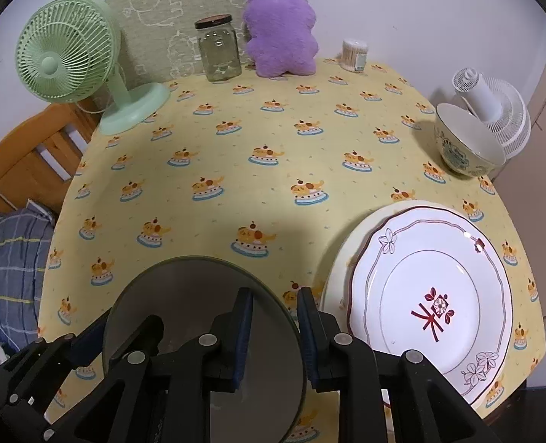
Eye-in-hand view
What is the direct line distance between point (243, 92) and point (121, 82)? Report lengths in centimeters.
25.6

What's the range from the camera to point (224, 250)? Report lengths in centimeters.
22.6

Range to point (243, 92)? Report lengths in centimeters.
37.7

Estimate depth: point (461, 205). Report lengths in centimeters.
23.7

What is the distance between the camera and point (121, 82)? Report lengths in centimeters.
33.6

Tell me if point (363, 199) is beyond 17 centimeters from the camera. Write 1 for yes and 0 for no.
1

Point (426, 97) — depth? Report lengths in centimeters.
57.2

